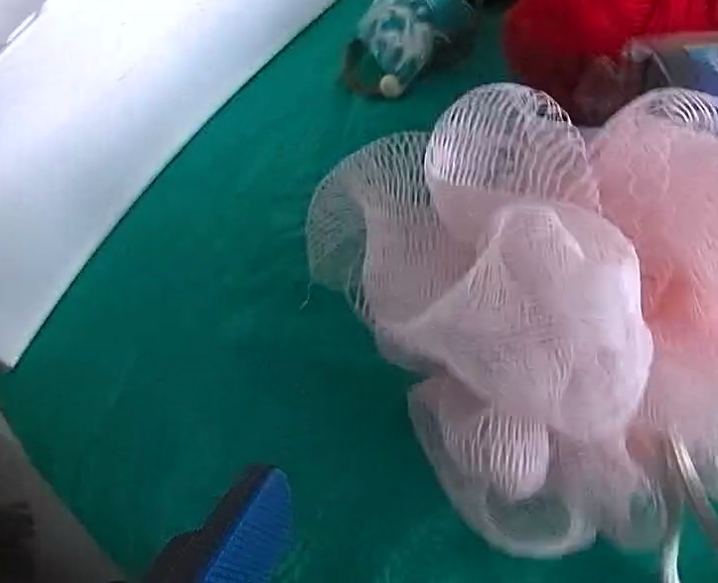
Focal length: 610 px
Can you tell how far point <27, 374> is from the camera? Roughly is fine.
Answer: 0.30 meters
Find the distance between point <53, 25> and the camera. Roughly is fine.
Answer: 0.26 meters
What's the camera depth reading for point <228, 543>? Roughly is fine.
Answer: 0.09 meters
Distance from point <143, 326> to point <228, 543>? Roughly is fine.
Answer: 0.20 meters
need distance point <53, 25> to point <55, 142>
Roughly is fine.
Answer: 0.06 meters
